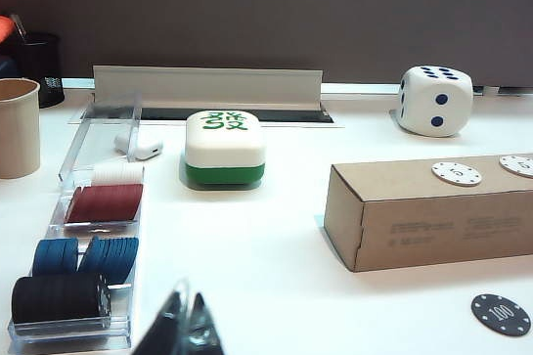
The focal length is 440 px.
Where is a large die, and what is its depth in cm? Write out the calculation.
Position in the image: (433, 108)
Edges: (429, 135), (440, 66)
Size in pixels = sqrt((440 - 429)^2 + (135 - 66)^2) = 70 px
Real size ≈ 10.2 cm
Depth = focal length * real size / size in pixels = 440 * 10.2 / 70 = 64.1 cm
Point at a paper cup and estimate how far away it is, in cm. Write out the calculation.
Position in the image: (3, 105)
Edges: (0, 79), (0, 177)
Size in pixels = 177 - 79 = 98 px
Real size ≈ 10.7 cm
Depth = focal length * real size / size in pixels = 440 * 10.7 / 98 = 48.0 cm
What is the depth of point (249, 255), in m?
0.381
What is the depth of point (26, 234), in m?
0.401
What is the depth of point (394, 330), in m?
0.313
